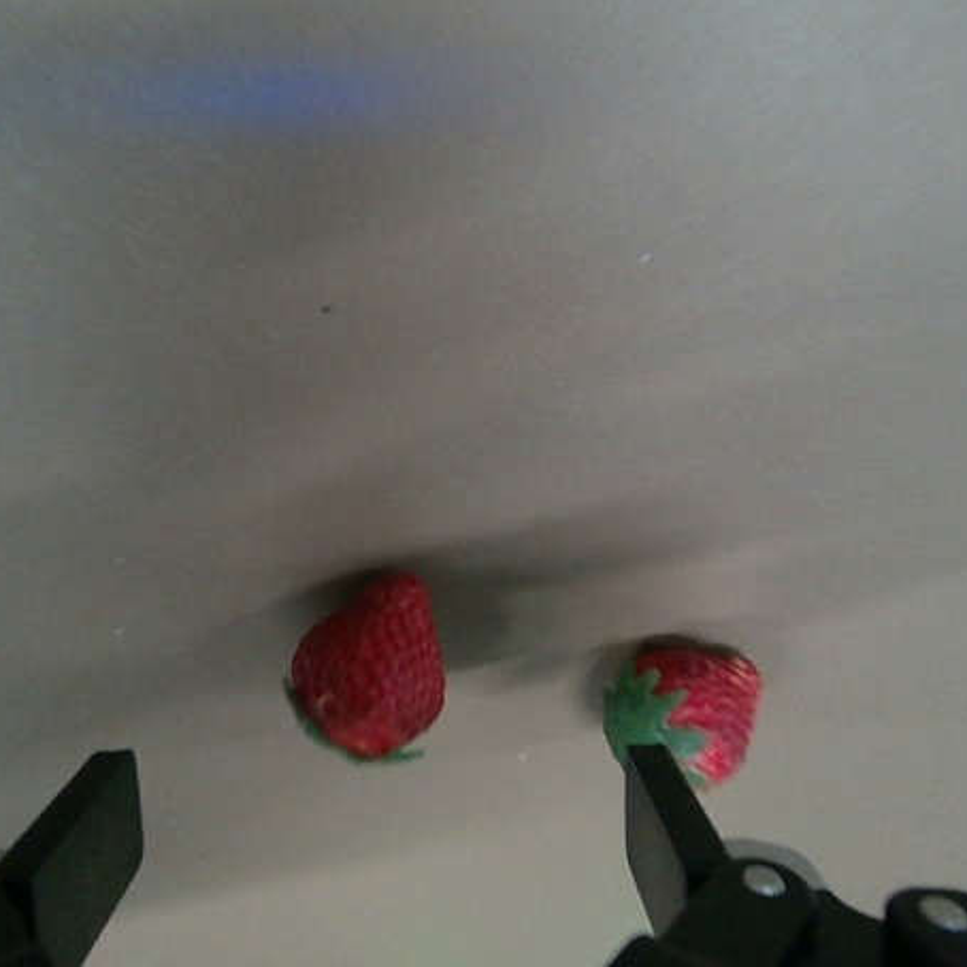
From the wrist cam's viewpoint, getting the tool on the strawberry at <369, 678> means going up.
